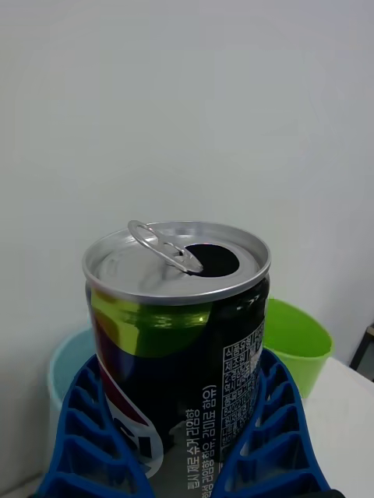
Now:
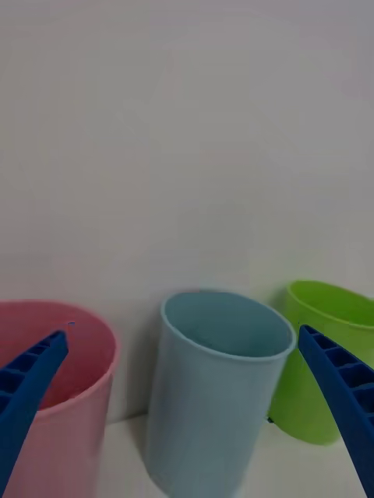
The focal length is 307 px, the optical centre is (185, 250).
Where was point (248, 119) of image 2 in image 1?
[168, 106]
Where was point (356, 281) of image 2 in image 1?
[291, 287]
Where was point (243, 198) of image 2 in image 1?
[165, 206]
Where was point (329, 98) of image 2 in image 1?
[269, 86]
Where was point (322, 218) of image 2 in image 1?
[259, 225]
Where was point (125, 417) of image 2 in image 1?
[18, 483]
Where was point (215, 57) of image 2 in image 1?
[118, 13]
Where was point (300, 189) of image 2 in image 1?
[234, 194]
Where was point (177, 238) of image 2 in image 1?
[75, 262]
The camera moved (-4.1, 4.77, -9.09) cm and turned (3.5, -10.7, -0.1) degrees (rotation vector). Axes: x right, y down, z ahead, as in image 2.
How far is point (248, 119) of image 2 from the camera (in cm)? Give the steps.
In image 1: (168, 106)
Lens distortion: small
With the camera's turn undone = (168, 106) rotated by (-3.5, 10.7, 0.1) degrees = (226, 127)
Parallax in x = 226 − 248 = -22 px
Pixels from centre = 226 − 185 = 41 px
Depth = (focal length × move right − pixels from centre × move ahead) ÷ parallax = (307 × (-4.1) − 41 × (-9.09)) ÷ (-22) = (-1258.7 − (-372.69)) ÷ (-22) = -886.01 ÷ (-22) = 40.3 cm
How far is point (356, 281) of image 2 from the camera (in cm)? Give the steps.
In image 1: (291, 287)
Lens distortion: small
With the camera's turn undone = (291, 287) rotated by (-3.5, 10.7, 0.1) degrees = (362, 311)
Parallax in y = 311 − 281 = 30 px
Pixels from centre = 311 − 250 = 61 px
Depth = (focal length × move down − pixels from centre × move ahead) ÷ parallax = (307 × 4.77 − 61 × (-9.09)) ÷ 30 = (1464.39 − (-554.49)) ÷ 30 = 2018.88 ÷ 30 = 67.3 cm
